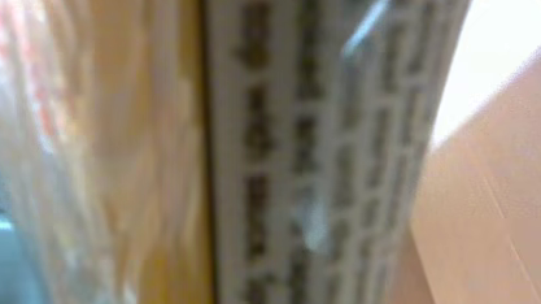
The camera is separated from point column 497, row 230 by 63.5 cm.
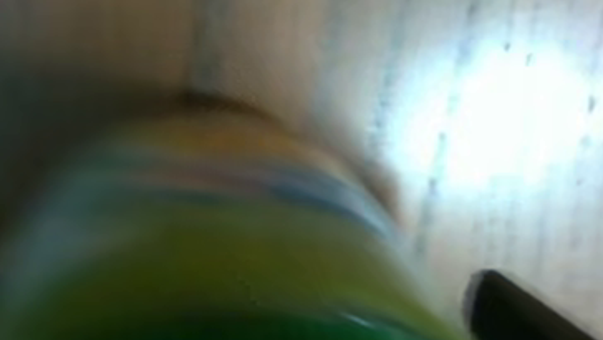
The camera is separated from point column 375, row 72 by 10.3 cm.
